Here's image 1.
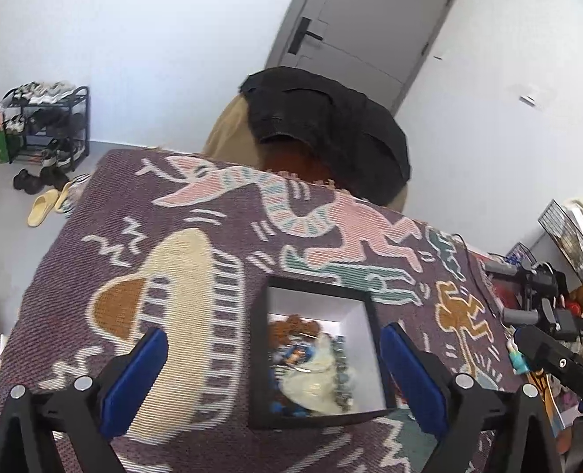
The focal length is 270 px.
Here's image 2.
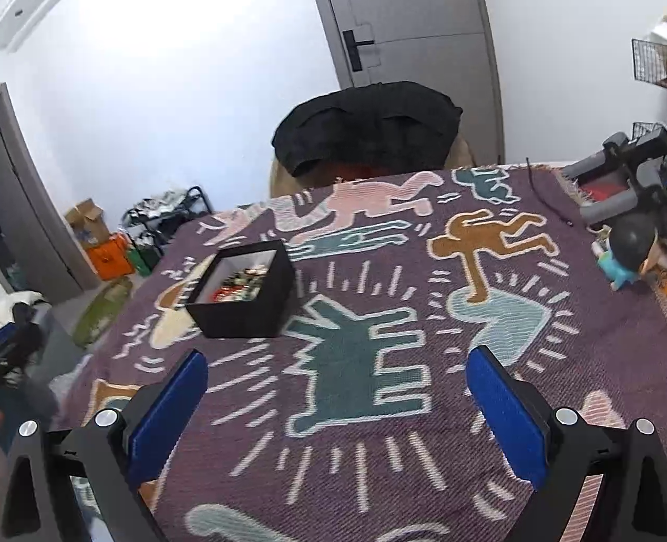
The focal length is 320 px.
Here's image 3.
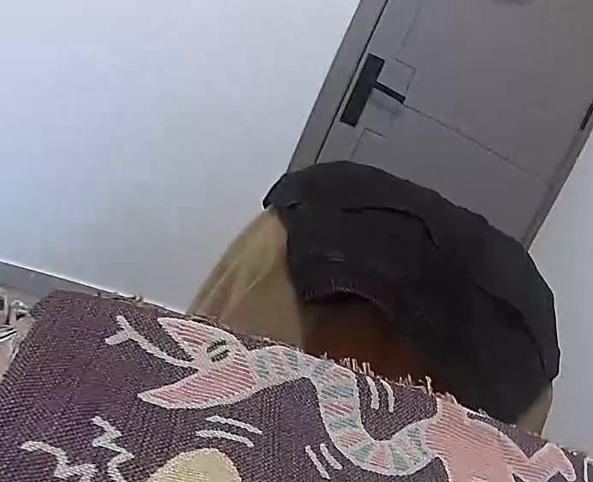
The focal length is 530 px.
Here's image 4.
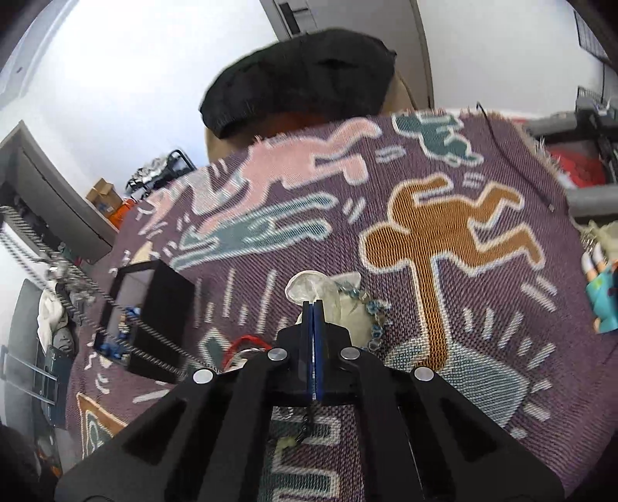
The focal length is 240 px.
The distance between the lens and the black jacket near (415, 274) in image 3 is 668 millimetres.
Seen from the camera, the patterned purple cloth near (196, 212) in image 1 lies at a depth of 321 millimetres.
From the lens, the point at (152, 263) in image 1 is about 244 millimetres away.
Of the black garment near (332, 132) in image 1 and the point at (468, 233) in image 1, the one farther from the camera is the point at (468, 233) in image 1.
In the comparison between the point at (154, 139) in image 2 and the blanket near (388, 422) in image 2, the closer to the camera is the blanket near (388, 422) in image 2.
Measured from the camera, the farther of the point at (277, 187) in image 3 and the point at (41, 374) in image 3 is the point at (277, 187) in image 3.
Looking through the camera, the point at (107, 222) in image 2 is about 2173 millimetres away.
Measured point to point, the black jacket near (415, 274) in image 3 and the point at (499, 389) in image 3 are 197 millimetres apart.
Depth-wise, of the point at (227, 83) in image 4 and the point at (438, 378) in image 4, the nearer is the point at (438, 378) in image 4.
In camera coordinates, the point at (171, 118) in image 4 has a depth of 1356 millimetres.
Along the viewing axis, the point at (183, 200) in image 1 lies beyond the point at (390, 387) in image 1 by 144 millimetres.
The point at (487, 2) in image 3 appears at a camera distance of 1508 millimetres.
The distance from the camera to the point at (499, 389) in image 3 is 663 millimetres.
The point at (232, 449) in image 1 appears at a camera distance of 153 millimetres.
